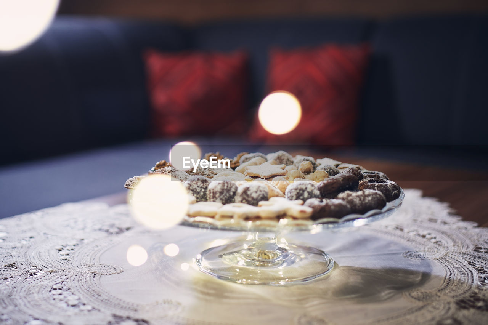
how long the pile of cookies is in millimeters? Just the number. 281
Using depth, how far is the star-shaped cookie at (284, 208) from the pile of cookies at (281, 188) in millimeters? Just the number. 53
i need the depth for the star-shaped cookie at (284, 208)
Report lengths in millimeters. Just the number. 728
What's the span of the star-shaped cookie at (284, 208) along its longest direction in millimeters? Just the number. 54
